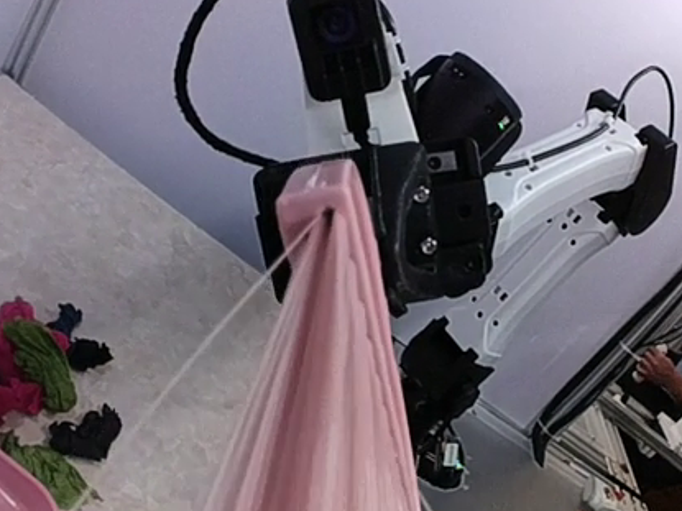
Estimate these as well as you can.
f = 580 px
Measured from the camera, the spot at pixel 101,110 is 0.835m away.
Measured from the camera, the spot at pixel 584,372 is 0.797m away.
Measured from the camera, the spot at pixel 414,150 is 0.230m away.
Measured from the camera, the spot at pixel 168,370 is 0.522m away.
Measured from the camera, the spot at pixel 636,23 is 0.643m away.
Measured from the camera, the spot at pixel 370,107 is 0.246m away.
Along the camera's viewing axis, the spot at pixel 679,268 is 0.722m out.
